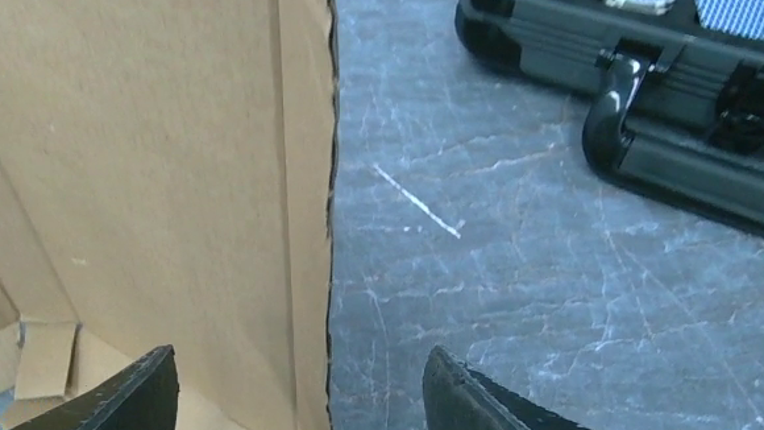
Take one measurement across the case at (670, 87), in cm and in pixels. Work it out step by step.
Physical size ≈ 9.6 cm
Edges: (635, 190), (697, 12)
Apparent size = √((697 - 635)² + (190 - 12)²) = 188 px
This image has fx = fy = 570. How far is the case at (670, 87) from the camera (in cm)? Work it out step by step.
Distance = focal length · physical size / apparent size = 570 · 9.6 / 188 = 29.1 cm
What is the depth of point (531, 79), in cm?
35.6
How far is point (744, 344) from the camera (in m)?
0.251
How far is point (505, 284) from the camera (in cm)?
27.9
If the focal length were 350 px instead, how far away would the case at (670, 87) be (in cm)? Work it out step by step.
Distance = focal length · physical size / apparent size = 350 · 9.6 / 188 = 17.9 cm
